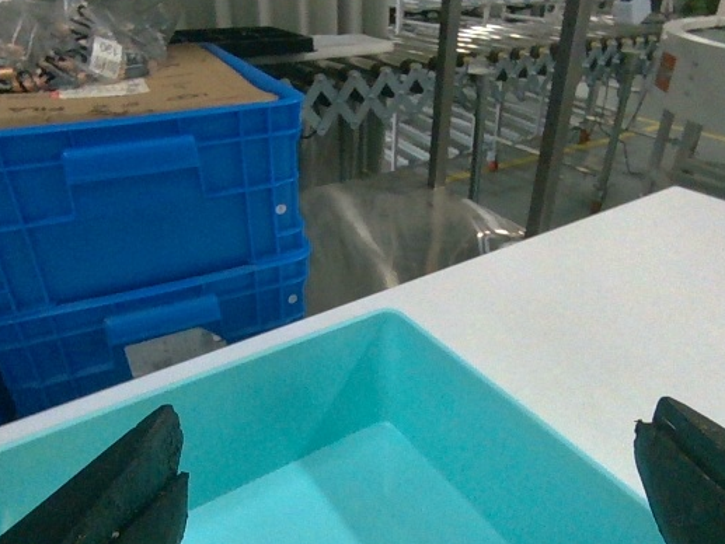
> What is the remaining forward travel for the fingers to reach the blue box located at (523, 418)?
approx. 6.2 in
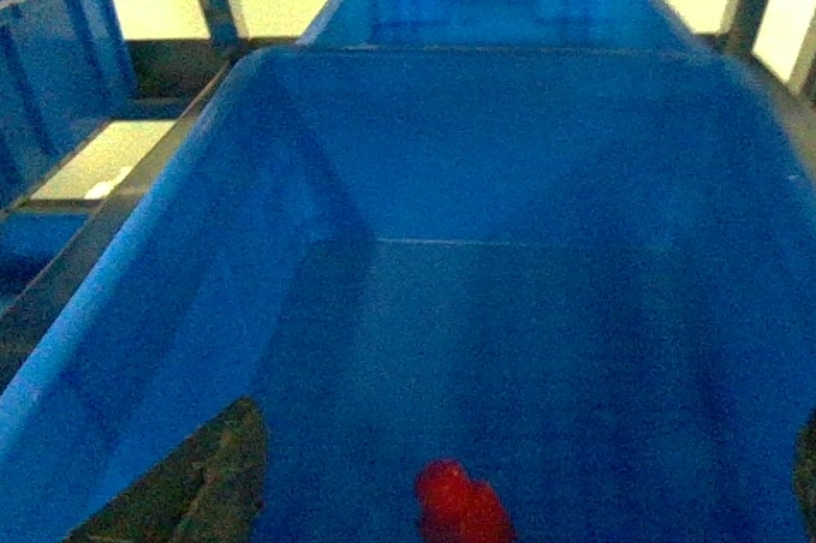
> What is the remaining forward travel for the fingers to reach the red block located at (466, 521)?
approx. 5.5 in
